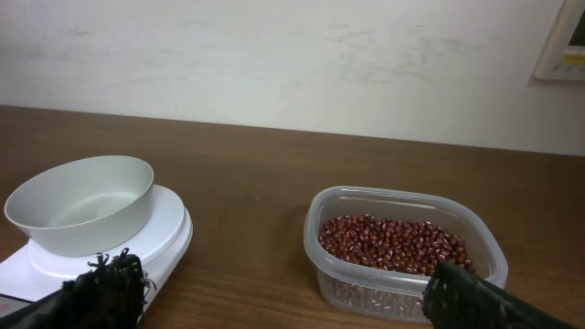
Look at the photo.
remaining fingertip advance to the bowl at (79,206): 0.198 m
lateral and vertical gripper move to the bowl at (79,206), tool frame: Left by 0.230 m and down by 0.104 m
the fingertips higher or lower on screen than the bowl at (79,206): Lower
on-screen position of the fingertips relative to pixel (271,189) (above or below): Below
